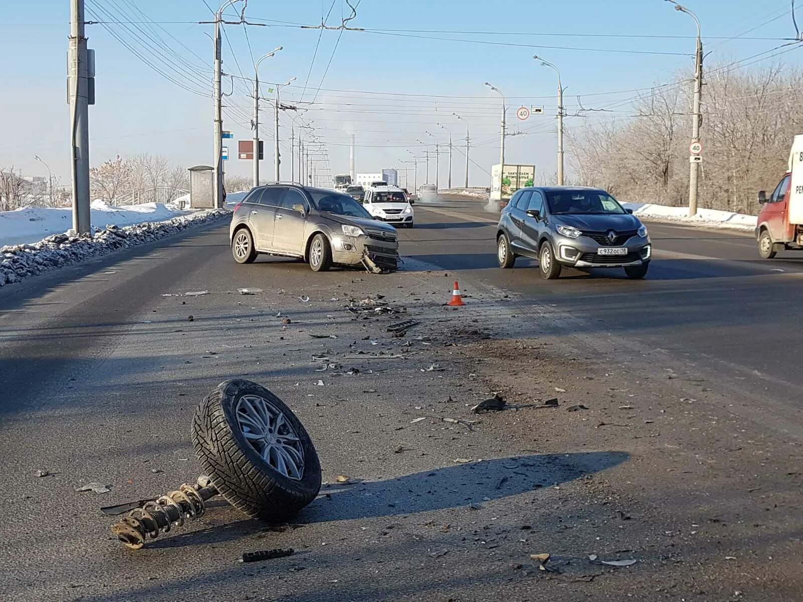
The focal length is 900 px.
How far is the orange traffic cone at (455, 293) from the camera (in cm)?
1282.0
